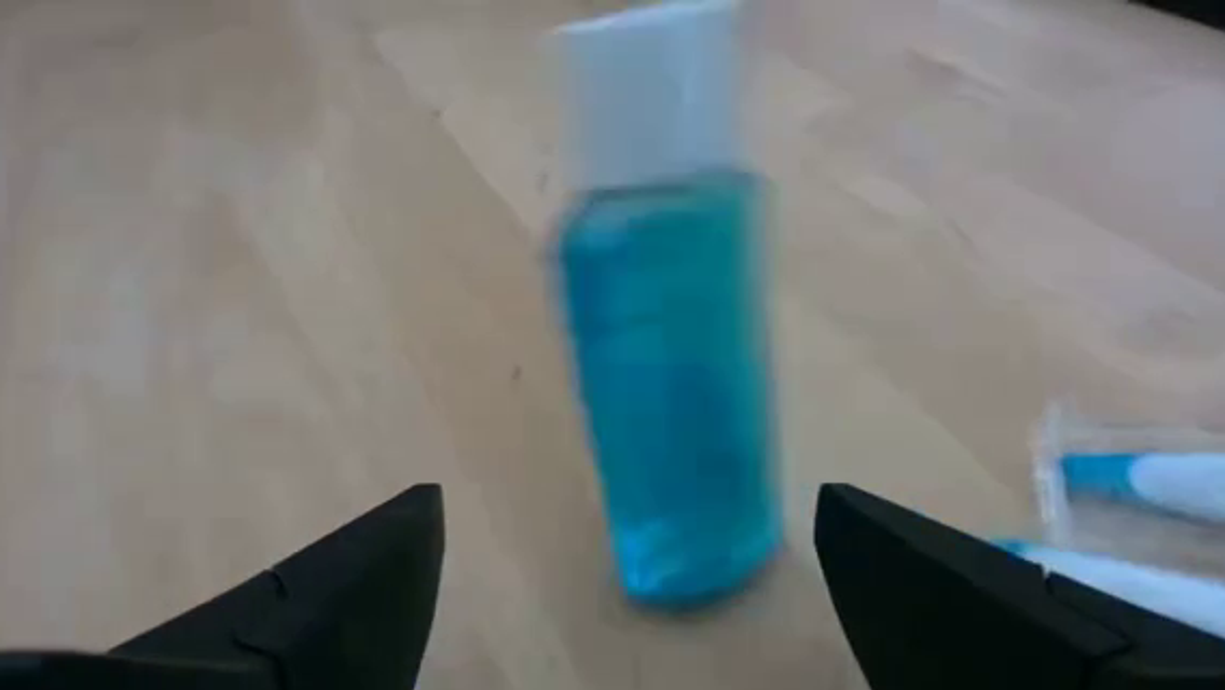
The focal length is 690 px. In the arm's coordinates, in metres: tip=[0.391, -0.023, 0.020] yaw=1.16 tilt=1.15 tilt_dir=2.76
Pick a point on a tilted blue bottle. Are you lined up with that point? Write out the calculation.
Tilted blue bottle: at (673, 432)
Spot straight below the gripper: (629, 557)
Gap right in the picture ≈ 0.008 m
Gap up in the picture ≈ 0.009 m
Picture right, in the arm's axes = (cos(yaw), sin(yaw)) = (cos(1.16), sin(1.16)) = (0.399, 0.917)
Picture up, in the arm's axes = (-sin(yaw), cos(yaw)) = (-0.917, 0.399)
Move = gap right × picture right + gap up × picture up = 0.008 × (0.399, 0.917) + 0.009 × (-0.917, 0.399) = (-0.005, 0.011) m
Target = tip + move = (0.391, -0.023) + (-0.005, 0.011) = (0.386, -0.012) m
Length of the move = √((-0.005)² + 0.011²) = 0.012 m
Lined up (within 0.02 m)? 0.012 < 0.02, so yes
